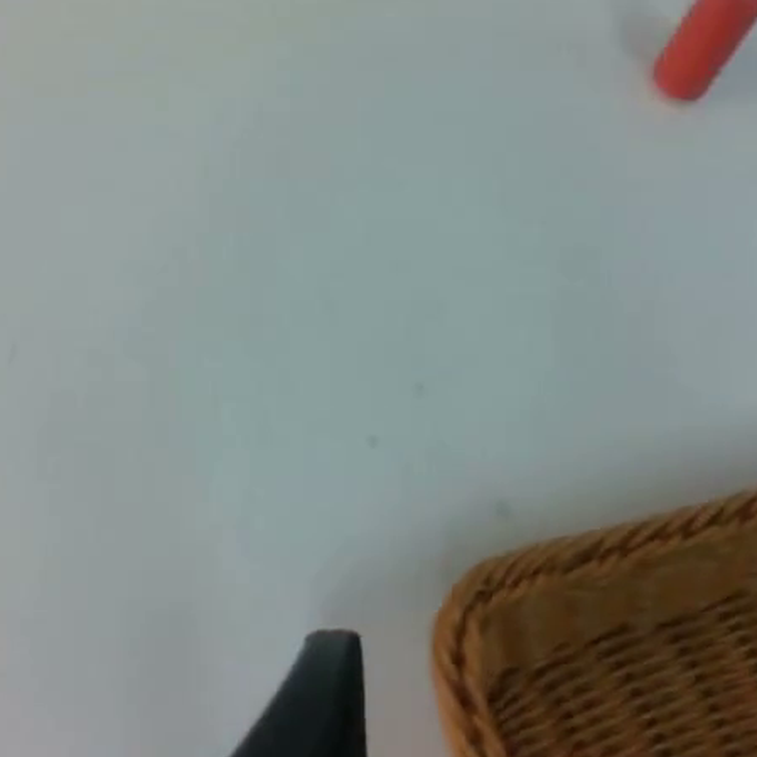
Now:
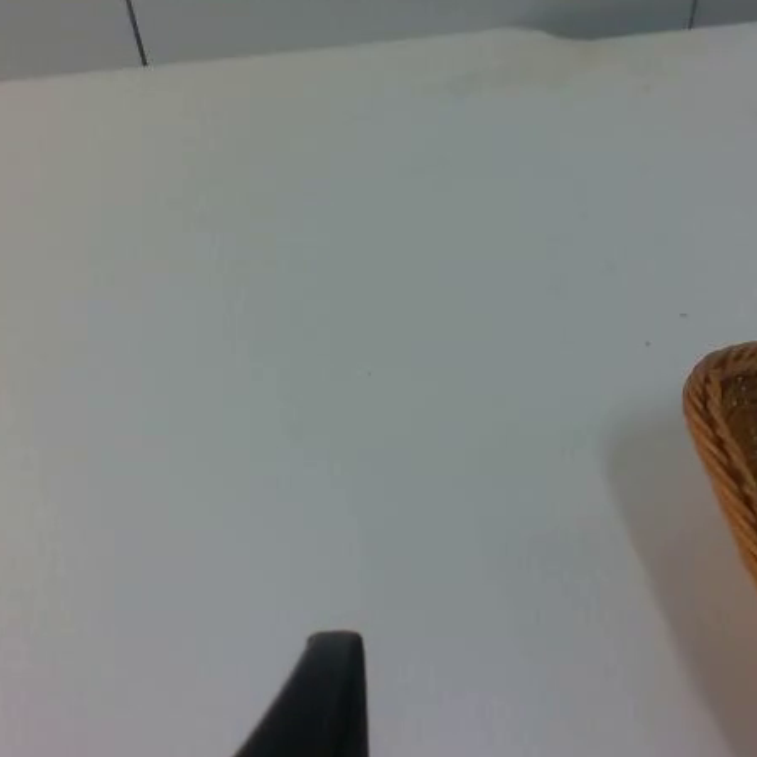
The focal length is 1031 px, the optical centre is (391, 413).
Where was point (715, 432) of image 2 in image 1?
[471, 719]
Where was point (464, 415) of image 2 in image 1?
[116, 573]
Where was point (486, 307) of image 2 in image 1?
[151, 368]
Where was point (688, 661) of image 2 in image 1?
out of view
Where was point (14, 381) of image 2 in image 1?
out of view
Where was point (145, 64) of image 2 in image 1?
out of view
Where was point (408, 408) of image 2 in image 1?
[30, 563]
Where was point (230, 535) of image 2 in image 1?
out of view
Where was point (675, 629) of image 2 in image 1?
out of view
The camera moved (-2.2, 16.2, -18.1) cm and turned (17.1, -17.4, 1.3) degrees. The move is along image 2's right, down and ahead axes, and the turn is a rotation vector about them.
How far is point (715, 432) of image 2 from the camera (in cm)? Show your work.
Same point in image 1: (471, 719)
Lens distortion: small
Corrected for the turn = (471, 719) rotated by (-17.1, 17.4, -1.3) degrees = (861, 1140)
Disparity in y = 1140 - 432 = 708 px
Pixels from centre = 1140 - 413 = 727 px
Depth = (focal length × move down - pixels from centre × move ahead) / disparity = (1031 × 16.2 - 727 × (-18.1)) / 708 = (16702.2 - (-13158.7)) / 708 = 29860.9 / 708 = 42.2 cm
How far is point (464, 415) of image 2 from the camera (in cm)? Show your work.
Same point in image 1: (116, 573)
Lens distortion: small
Corrected for the turn = (116, 573) rotated by (-17.1, 17.4, -1.3) degrees = (435, 907)
Disparity in y = 907 - 415 = 492 px
Pixels from centre = 907 - 413 = 494 px
Depth = (focal length × move down - pixels from centre × move ahead) / disparity = (1031 × 16.2 - 494 × (-18.1)) / 492 = (16702.2 - (-8941.4)) / 492 = 25643.6 / 492 = 52.1 cm
